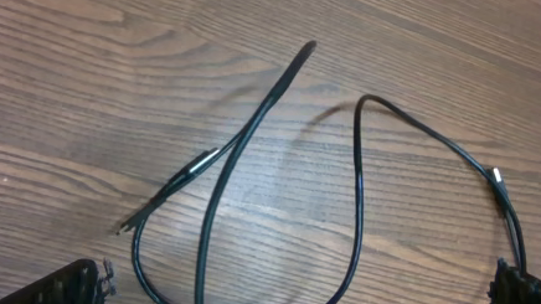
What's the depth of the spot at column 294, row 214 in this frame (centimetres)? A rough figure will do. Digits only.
33
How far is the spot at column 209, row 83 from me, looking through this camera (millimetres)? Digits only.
333
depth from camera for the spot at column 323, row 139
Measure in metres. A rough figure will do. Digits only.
0.35
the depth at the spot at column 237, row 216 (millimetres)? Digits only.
322
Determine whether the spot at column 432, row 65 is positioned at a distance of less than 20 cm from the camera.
No
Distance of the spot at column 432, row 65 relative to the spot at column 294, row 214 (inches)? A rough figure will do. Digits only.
8
